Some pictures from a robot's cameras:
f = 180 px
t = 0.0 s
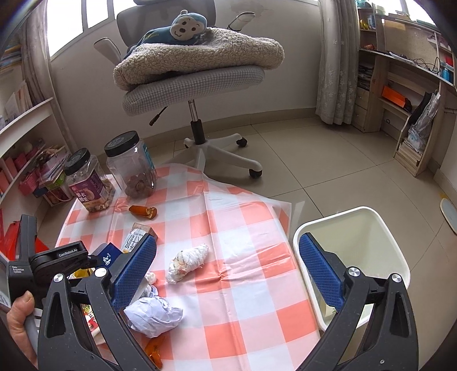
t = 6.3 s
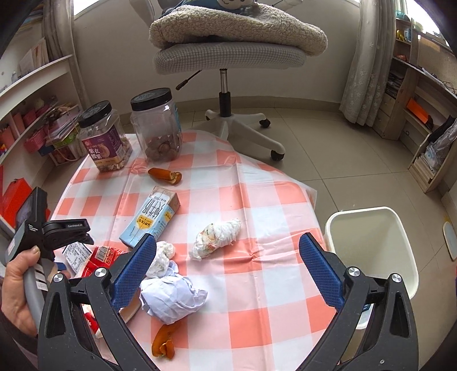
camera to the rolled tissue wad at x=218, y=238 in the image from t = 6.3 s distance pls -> ~24.3 cm
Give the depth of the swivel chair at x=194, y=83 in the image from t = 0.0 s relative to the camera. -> ~40.3 cm
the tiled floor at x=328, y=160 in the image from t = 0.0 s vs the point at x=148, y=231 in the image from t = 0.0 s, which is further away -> the tiled floor at x=328, y=160 in the image from t = 0.0 s
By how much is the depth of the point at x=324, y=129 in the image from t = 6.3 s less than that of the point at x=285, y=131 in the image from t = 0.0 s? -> 16.0 cm
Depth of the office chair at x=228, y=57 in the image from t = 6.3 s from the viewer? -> ~34.8 cm
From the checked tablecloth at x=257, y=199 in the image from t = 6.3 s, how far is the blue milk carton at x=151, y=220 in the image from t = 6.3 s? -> ~18.7 cm
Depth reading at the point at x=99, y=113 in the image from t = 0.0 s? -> ~94.8 cm
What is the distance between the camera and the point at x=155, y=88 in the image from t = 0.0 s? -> ~38.6 cm
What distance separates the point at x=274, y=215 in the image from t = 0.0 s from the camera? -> ~34.7 cm
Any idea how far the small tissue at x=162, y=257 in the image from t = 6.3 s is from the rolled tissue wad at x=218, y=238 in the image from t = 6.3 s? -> ~8.2 cm
